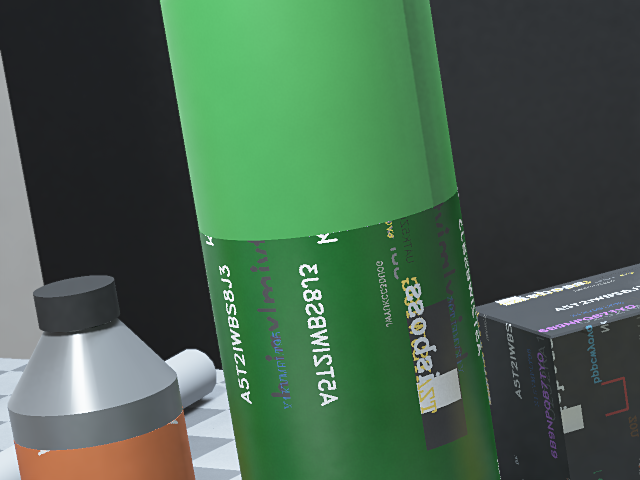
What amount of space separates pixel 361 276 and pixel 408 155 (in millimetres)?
42

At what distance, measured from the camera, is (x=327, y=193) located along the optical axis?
2.556 feet

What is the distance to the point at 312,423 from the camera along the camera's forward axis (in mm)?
797

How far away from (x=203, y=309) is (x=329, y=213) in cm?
85.6

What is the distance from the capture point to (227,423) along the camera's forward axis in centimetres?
116.1

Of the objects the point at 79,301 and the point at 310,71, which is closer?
the point at 310,71

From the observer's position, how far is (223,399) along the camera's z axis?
1.204 meters

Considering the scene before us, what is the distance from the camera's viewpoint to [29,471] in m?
0.886

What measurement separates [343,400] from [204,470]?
0.308m

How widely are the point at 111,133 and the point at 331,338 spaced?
0.871 metres

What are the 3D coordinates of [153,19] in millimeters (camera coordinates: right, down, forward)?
(-108, -143, 1591)

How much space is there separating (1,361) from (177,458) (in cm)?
48.4

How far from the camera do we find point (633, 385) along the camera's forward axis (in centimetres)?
92.6

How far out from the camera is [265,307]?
0.794m

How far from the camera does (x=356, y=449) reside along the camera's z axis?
2.612ft

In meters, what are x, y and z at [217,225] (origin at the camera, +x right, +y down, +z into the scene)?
(-0.034, -0.005, 0.800)

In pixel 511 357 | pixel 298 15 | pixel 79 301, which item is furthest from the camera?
pixel 511 357

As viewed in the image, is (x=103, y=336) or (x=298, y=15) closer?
(x=298, y=15)

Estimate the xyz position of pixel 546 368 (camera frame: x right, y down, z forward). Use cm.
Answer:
(8.5, 4.8, 91.8)

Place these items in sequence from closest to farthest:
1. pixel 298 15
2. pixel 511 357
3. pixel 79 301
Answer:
pixel 298 15 < pixel 79 301 < pixel 511 357

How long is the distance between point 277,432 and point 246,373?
0.072ft

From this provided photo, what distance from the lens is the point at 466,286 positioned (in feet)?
2.677

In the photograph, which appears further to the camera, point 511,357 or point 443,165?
point 511,357
